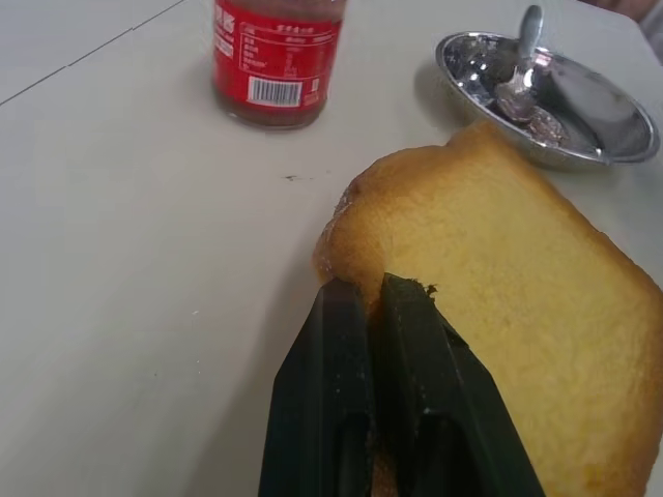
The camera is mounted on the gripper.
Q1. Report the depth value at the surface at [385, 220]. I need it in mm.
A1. about 112 millimeters

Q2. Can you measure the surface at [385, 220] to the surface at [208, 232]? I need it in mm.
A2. about 72 millimeters

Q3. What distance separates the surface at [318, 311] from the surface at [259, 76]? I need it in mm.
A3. about 126 millimeters

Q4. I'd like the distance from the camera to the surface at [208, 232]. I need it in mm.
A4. about 151 millimeters

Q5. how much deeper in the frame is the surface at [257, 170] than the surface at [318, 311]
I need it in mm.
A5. about 99 millimeters

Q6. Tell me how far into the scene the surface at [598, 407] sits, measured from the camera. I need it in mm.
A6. about 105 millimeters

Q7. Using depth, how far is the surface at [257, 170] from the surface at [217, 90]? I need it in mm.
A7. about 44 millimeters

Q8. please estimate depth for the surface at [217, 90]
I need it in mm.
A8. about 185 millimeters

